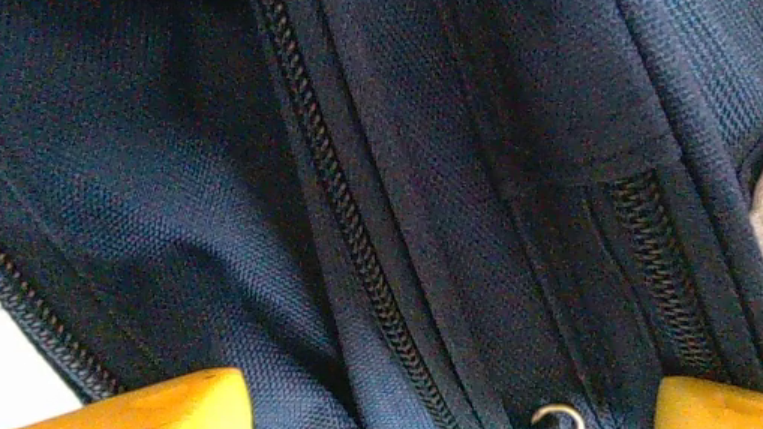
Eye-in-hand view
(1) Answer right or left: which side of the zipper at pixel (636, 195) is the gripper on in the image?
Solution: left
(2) Is the straight-line distance from the robot's fingertips to the backpack at pixel (433, 128) more than 1.8 centimetres? (Y/N)
Solution: Y
(3) Tell me whether the backpack at pixel (433, 128) needs to go down or up in the image to reach the zipper at pixel (636, 195).
Solution: down
